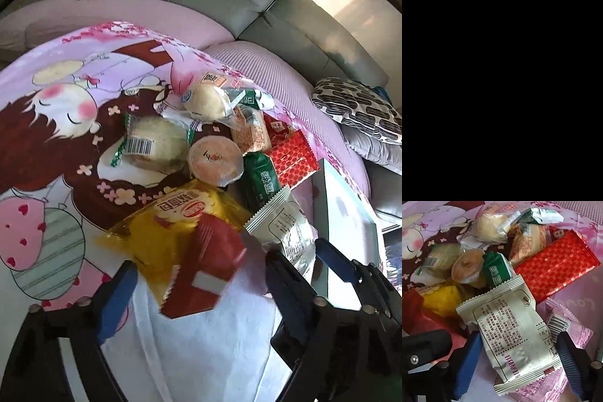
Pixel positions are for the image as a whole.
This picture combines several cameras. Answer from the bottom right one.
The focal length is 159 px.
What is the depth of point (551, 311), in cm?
15.2
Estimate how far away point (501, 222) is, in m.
0.214
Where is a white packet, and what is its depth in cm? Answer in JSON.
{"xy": [515, 334], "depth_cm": 11.3}
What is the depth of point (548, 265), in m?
0.184
